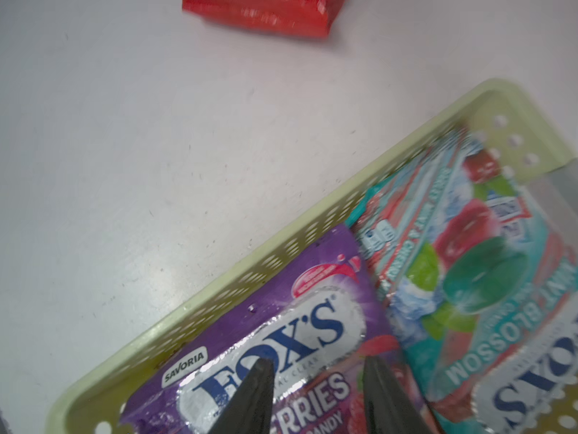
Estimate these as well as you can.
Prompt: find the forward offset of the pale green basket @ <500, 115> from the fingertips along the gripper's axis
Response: 92 mm.

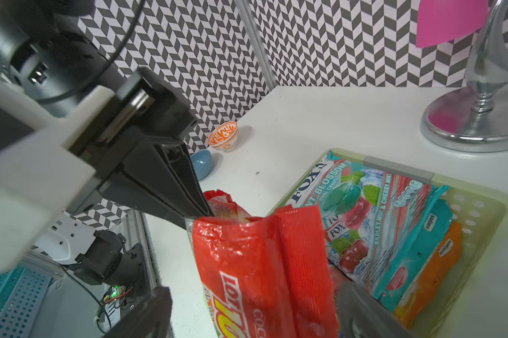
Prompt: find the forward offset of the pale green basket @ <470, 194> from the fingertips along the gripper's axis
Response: 108 mm.

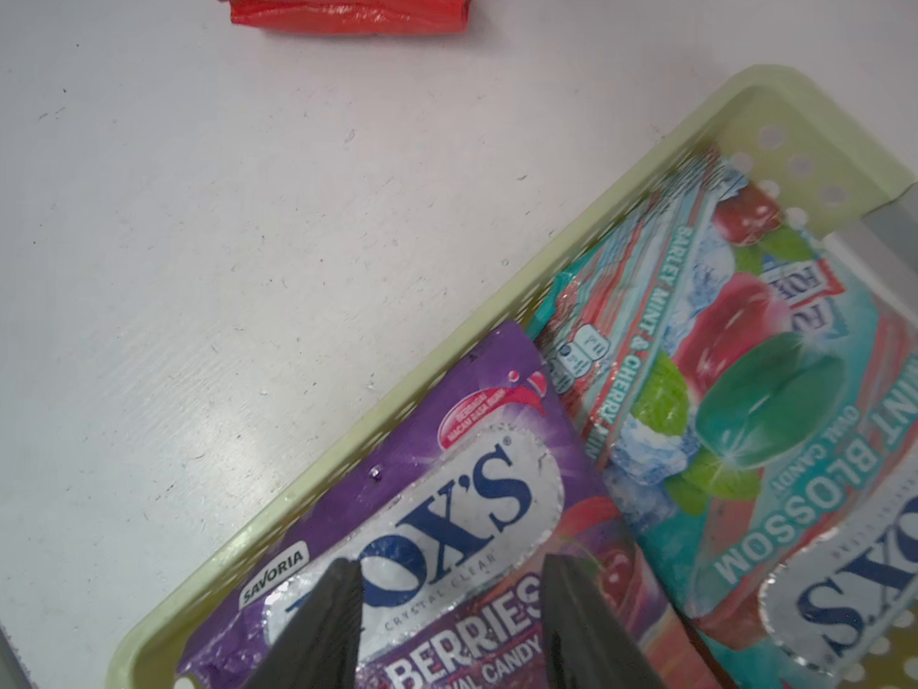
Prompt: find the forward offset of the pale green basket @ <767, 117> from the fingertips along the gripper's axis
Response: 101 mm.

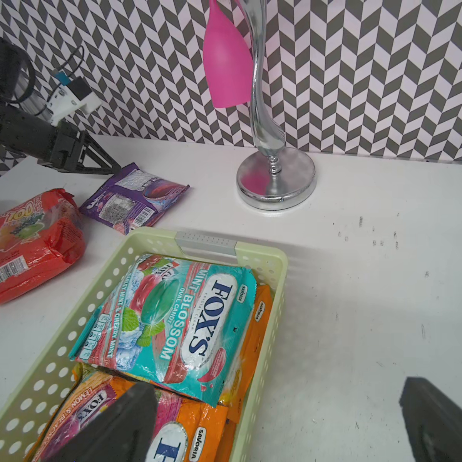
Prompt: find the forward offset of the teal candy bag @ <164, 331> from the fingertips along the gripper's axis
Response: 131 mm.

